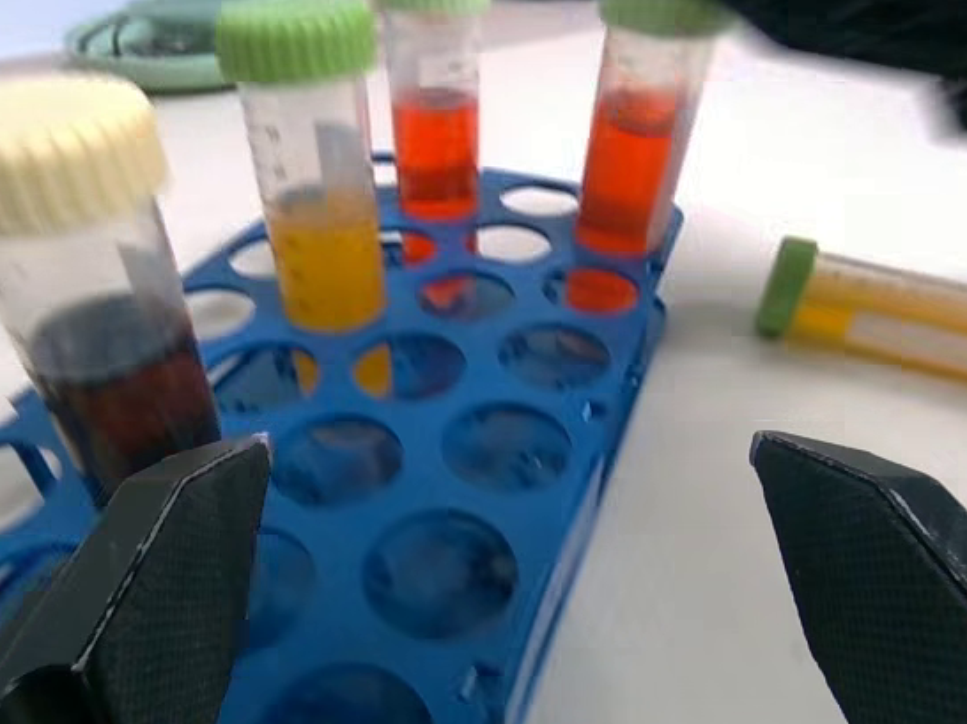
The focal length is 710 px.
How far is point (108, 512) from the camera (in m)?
0.07
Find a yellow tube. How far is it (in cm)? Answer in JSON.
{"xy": [900, 315], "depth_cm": 22.3}
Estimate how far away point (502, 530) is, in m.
0.13
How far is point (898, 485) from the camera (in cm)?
7.2
